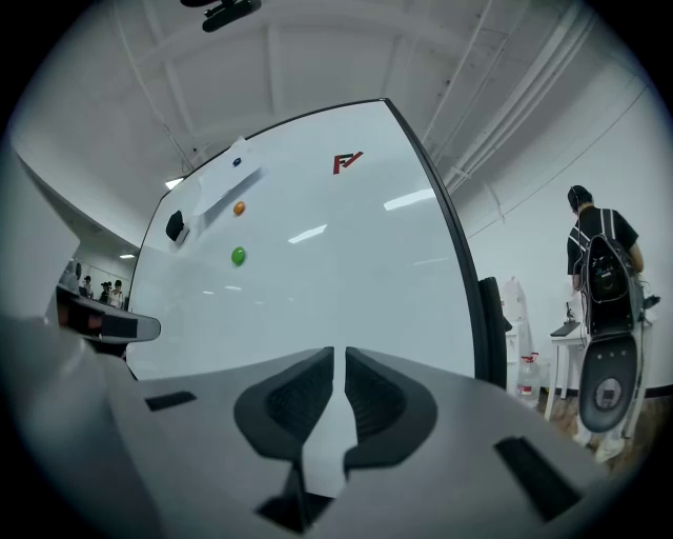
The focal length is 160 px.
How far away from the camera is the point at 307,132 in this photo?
34.3 cm

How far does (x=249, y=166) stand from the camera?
33.4cm

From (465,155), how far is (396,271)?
2444mm

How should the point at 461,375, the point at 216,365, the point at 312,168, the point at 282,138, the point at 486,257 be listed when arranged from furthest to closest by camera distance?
the point at 486,257 → the point at 282,138 → the point at 312,168 → the point at 216,365 → the point at 461,375

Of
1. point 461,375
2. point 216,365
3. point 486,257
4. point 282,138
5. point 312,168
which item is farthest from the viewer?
point 486,257

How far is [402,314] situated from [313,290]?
4.47 inches

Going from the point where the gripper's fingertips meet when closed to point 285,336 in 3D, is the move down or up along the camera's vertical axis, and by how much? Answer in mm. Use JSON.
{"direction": "down", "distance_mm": 36}

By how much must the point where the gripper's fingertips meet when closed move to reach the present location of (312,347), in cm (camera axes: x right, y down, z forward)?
(-2.6, 4.4, 7.6)

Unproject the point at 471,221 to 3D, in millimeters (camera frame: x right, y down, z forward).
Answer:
(2129, -765, 2082)

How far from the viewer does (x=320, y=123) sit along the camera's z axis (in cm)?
34.6

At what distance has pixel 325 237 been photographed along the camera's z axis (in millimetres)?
226

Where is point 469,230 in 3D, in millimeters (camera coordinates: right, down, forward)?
(2126, -638, 2147)

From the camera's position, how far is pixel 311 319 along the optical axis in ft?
0.64

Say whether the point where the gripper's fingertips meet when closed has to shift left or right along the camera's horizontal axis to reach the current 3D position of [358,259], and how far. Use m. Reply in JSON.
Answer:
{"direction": "right", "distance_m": 0.031}

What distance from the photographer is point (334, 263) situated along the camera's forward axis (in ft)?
0.69

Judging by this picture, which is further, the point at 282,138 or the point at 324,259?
the point at 282,138

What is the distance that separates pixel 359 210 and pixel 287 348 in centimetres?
21.8

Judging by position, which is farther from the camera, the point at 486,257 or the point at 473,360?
the point at 486,257

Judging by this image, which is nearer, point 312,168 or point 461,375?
point 461,375

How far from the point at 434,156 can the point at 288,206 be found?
10.086 ft

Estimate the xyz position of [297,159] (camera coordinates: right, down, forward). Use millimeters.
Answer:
(-95, -242, 306)

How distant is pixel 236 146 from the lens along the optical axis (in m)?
0.42

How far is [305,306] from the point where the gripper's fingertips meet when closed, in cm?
10.2

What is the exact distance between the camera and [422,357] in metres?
0.15

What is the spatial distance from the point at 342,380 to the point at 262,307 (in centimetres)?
14.6

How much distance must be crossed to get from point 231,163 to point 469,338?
2.214 feet

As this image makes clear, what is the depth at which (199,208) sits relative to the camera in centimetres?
30.4
